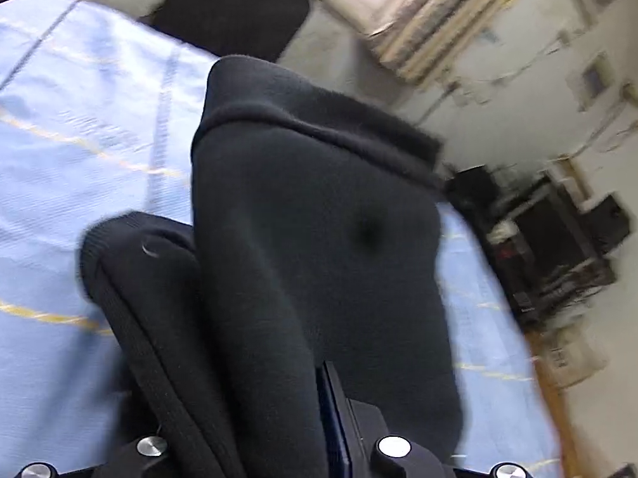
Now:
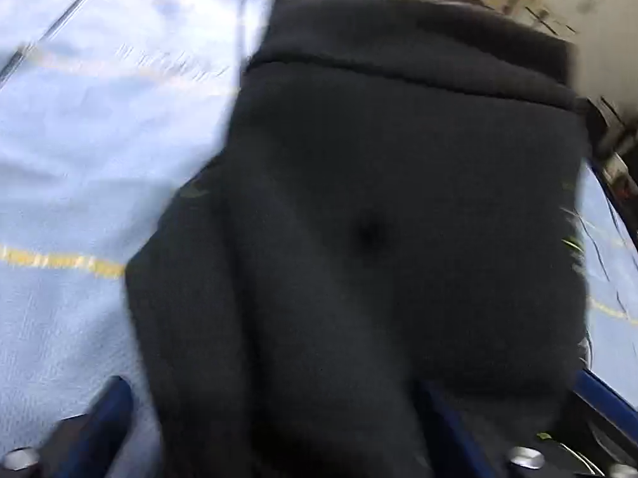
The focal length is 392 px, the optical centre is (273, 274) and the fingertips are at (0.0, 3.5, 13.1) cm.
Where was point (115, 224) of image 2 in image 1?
[57, 283]
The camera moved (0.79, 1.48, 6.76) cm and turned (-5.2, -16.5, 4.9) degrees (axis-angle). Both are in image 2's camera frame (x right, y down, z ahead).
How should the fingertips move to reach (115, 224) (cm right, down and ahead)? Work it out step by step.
Match in image 1: (57, 283)
Lens distortion: too large to triangulate
Depth ≈ 16.4 cm
Right of the camera ≈ -7.0 cm
Down from the camera ≈ -2.2 cm
Offset = (right, down, depth) − fingertips = (-7.0, -2.2, 16.4) − (0.0, 3.5, 13.1) = (-7.0, -5.7, 3.3) cm
Between the fingers? no
